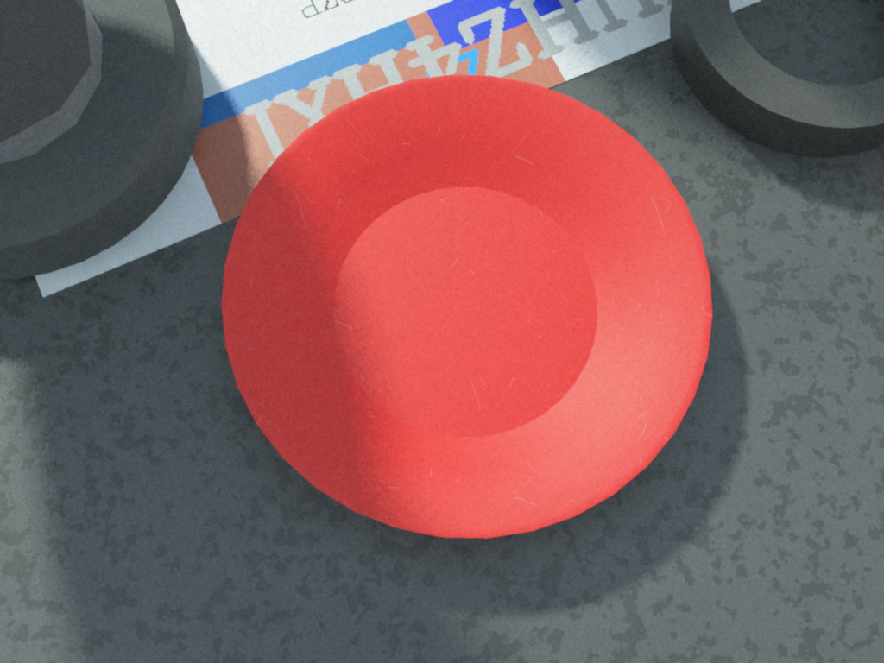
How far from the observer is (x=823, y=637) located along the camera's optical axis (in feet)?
1.169

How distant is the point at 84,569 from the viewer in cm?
36.0

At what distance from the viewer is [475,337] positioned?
382mm

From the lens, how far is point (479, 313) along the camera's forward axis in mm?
385

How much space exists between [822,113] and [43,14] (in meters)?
0.268

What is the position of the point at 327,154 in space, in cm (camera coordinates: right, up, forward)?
(-4.2, 6.5, 38.7)

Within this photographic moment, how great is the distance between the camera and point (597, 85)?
41.8 centimetres

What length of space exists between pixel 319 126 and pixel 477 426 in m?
0.123

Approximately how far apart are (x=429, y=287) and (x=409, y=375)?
34mm

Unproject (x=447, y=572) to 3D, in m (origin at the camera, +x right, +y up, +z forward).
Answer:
(0.002, -0.082, 0.361)

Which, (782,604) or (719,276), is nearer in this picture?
(782,604)

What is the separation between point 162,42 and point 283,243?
0.276 feet

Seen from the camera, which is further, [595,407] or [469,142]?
[469,142]

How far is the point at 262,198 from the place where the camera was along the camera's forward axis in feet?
1.239

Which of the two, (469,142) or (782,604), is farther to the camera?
(469,142)

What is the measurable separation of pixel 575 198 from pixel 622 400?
0.260 ft

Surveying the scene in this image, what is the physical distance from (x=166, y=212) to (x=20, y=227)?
0.057 meters

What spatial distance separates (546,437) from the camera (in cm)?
36.7

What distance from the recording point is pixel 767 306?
1.283 feet

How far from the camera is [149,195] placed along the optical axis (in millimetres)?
384

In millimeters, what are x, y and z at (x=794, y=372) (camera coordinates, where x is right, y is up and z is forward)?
(128, -15, 384)
